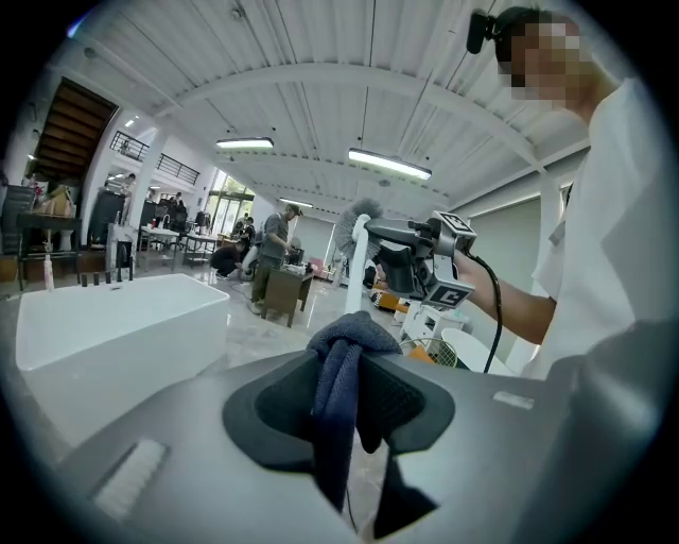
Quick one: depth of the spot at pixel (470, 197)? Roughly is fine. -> About 2.4m.
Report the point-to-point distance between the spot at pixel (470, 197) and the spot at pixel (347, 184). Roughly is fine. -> ~2.7m
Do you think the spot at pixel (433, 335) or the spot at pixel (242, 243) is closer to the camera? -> The nearer one is the spot at pixel (433, 335).
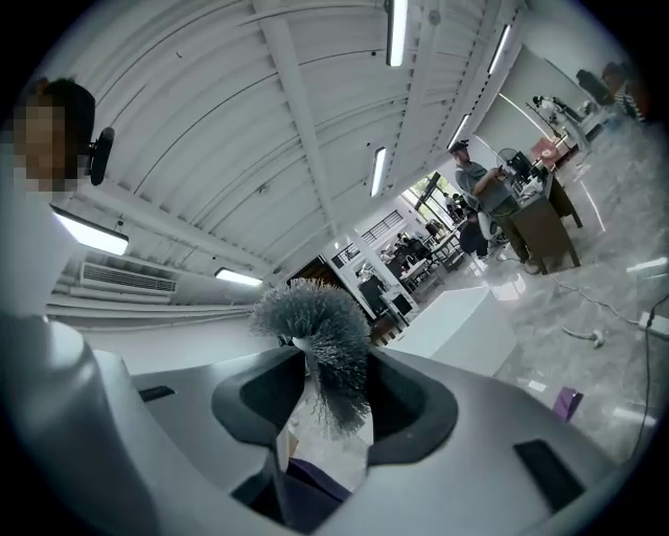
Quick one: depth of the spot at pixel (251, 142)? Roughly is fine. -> About 1.2m.
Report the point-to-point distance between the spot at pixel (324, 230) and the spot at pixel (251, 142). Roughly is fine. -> ~2.5m
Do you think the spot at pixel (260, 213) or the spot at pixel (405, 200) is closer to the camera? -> The nearer one is the spot at pixel (260, 213).
